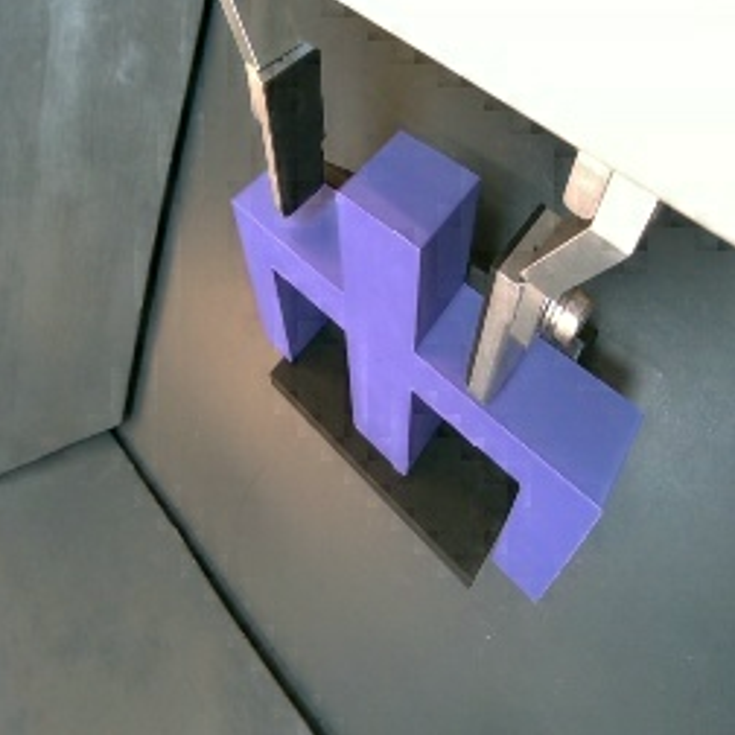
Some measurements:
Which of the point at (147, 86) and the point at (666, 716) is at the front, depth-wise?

Pretty sure it's the point at (666, 716).

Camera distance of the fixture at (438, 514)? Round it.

8 in.

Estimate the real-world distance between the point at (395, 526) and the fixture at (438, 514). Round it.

About 2 in apart.

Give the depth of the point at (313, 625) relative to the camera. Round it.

Approximately 11 in.

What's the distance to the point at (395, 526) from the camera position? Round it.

The point at (395, 526) sits about 10 in away.

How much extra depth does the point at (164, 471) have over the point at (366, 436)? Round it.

5 in, approximately.

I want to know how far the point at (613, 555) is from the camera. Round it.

Roughly 7 in from the viewpoint.

